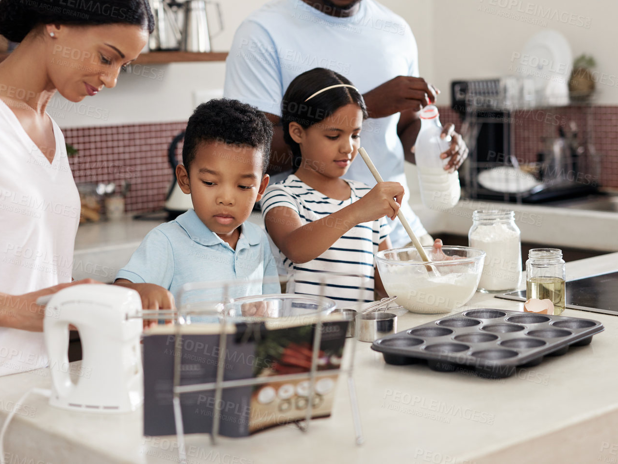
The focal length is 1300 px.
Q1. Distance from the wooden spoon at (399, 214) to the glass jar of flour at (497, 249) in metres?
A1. 0.29 m

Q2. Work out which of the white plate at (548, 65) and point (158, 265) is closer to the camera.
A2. point (158, 265)

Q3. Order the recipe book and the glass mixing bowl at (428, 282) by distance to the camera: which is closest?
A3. the recipe book

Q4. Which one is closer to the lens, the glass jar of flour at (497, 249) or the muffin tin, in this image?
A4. the muffin tin

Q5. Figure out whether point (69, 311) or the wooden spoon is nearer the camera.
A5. point (69, 311)

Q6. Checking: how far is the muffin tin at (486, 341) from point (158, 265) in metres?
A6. 0.61 m

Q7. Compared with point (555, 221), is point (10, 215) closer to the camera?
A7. yep

